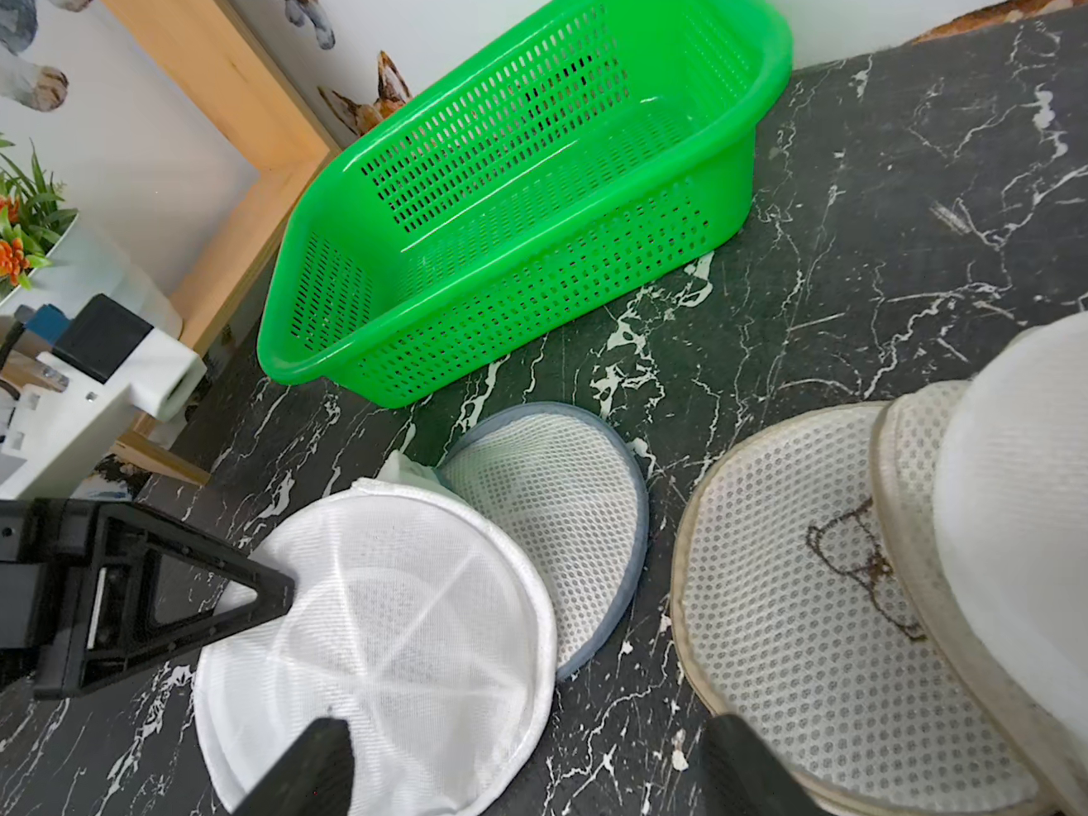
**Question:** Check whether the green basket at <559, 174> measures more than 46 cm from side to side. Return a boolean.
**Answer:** false

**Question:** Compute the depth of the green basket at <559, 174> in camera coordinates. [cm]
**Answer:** 50

